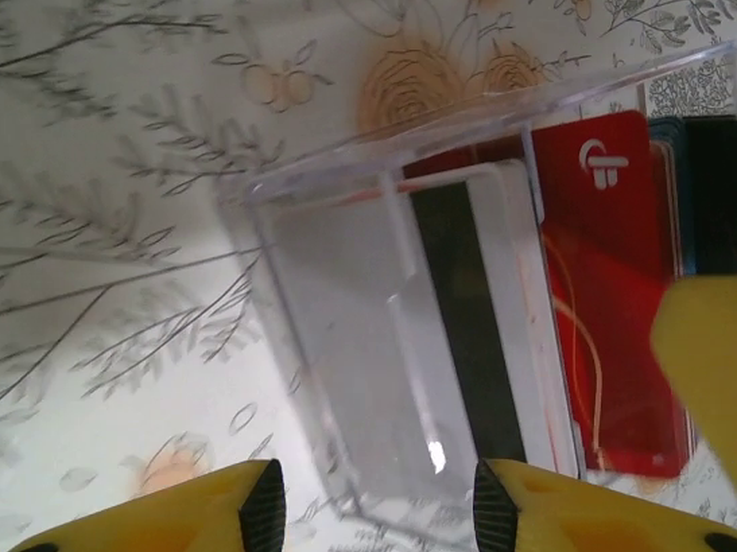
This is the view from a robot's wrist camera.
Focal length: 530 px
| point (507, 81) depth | 6.9 in |
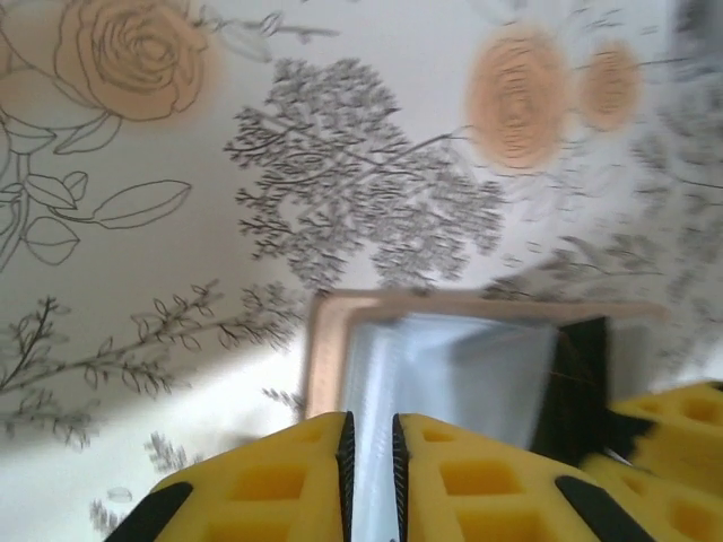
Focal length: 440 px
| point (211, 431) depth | 4.4 in |
